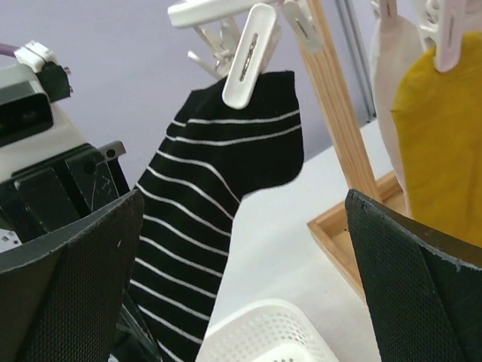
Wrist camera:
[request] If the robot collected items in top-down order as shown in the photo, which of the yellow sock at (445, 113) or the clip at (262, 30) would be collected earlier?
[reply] the clip
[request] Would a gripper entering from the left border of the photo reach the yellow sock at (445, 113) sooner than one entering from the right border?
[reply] no
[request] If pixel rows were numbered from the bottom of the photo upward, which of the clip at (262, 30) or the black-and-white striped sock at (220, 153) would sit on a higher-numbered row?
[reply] the clip
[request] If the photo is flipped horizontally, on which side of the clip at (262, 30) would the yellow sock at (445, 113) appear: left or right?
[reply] left
